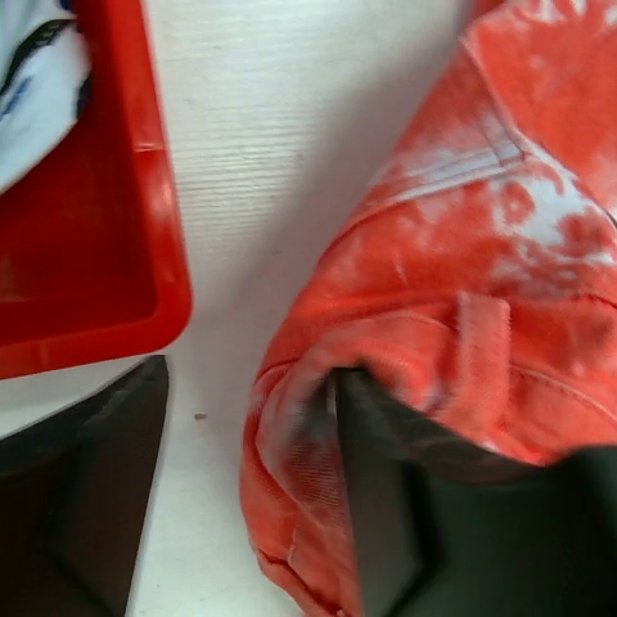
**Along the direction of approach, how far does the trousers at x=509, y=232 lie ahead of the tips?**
6.2 cm

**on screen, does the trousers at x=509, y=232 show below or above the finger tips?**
above

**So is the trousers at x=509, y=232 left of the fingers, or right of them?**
right

